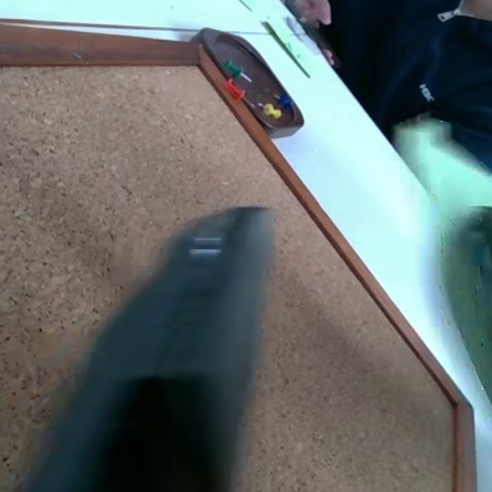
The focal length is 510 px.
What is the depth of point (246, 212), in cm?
12.4
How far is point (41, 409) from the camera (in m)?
0.119
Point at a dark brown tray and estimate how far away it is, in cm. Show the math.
Pixel: (224, 48)
Edge pixels: (212, 30), (295, 131)
Apparent size = √((295 − 212)² + (131 − 30)²) = 131 px
Physical size ≈ 9.6 cm
Distance from the camera = focal length × physical size ÷ apparent size = 510 × 9.6 ÷ 131 = 37.4 cm
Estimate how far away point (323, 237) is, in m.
0.315
